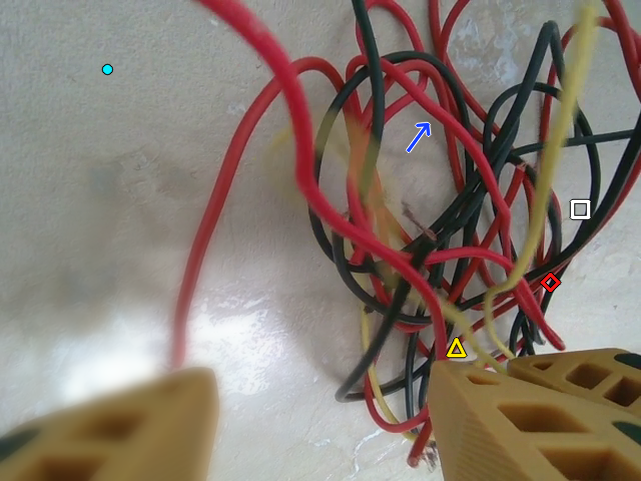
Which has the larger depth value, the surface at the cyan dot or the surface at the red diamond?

the surface at the red diamond

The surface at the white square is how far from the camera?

20.2 centimeters

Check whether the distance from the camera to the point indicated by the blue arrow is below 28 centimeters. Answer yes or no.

yes

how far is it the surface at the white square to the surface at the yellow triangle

10.1 centimeters

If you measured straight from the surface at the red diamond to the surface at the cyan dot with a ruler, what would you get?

21.1 centimeters

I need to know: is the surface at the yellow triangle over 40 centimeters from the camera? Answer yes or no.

no

